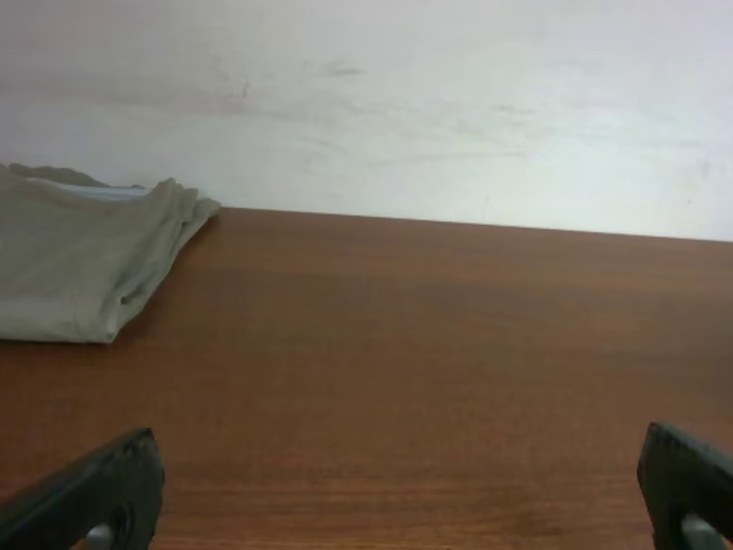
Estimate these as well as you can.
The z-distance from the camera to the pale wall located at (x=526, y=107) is 564 millimeters.
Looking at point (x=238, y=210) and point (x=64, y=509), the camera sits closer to point (x=64, y=509).
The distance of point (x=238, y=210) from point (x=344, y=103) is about 180 millimeters.
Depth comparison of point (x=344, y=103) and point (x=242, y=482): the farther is point (x=344, y=103).
